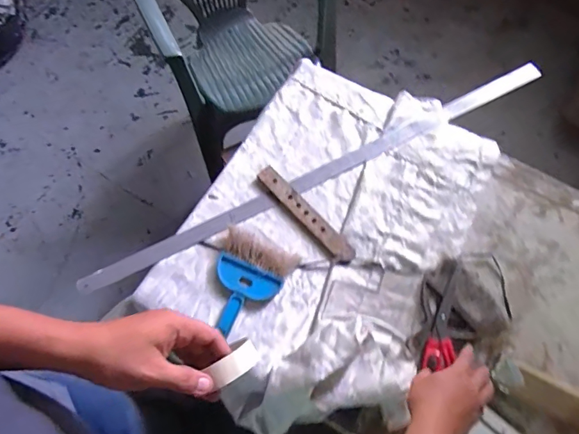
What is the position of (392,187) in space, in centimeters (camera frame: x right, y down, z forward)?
(20.1, -5.7, 84.6)

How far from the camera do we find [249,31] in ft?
4.857

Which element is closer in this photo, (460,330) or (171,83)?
(460,330)

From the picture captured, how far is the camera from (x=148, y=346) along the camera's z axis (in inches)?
16.26

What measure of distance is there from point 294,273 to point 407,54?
62.34 inches

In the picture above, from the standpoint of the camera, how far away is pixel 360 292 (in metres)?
0.773

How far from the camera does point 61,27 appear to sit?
83.06 inches

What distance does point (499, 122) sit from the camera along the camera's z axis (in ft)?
6.113

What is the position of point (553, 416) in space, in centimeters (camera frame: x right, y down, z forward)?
(42.4, 32.1, 69.8)

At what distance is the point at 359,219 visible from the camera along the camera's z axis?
2.694ft

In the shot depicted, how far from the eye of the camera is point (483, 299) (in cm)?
75.5

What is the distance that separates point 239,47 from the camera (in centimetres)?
147.9

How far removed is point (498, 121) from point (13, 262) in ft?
6.680

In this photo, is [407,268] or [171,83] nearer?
[407,268]

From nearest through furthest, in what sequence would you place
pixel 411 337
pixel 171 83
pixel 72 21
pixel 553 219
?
pixel 411 337
pixel 553 219
pixel 171 83
pixel 72 21

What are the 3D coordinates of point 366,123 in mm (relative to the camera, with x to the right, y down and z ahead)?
(160, -195, 905)

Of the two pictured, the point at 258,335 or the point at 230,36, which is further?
the point at 230,36

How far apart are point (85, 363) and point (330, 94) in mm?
721

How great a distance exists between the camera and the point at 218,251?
2.596 ft

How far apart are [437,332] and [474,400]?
151 millimetres

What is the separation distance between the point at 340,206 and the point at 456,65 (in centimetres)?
144.1

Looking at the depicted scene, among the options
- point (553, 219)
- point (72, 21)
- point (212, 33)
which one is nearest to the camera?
point (553, 219)

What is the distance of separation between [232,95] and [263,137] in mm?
663
